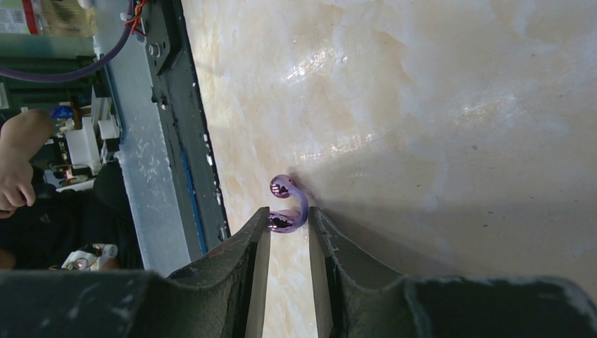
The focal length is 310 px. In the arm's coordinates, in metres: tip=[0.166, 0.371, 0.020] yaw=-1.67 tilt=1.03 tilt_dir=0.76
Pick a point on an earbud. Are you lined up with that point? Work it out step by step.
Earbud: pixel (286, 220)
Where the gripper would land if lowered vertically: (298, 210)
Gap right in the image ≈ -0.002 m
Gap up in the image ≈ -0.005 m
Image right, in the arm's axes = (cos(yaw), sin(yaw)) = (cos(-1.67), sin(-1.67)) = (-0.099, -0.995)
Image up, in the arm's axes = (-sin(yaw), cos(yaw)) = (0.995, -0.099)
Move = gap right × image right + gap up × image up = -0.002 × (-0.099, -0.995) + (-0.005) × (0.995, -0.099) = (-0.005, 0.002) m
New position = tip + move = (0.166, 0.371) + (-0.005, 0.002) = (0.161, 0.373) m
Length of the move = √((-0.005)² + 0.002²) = 0.005 m
Lined up (within 0.02 m)? 0.005 < 0.02, so yes
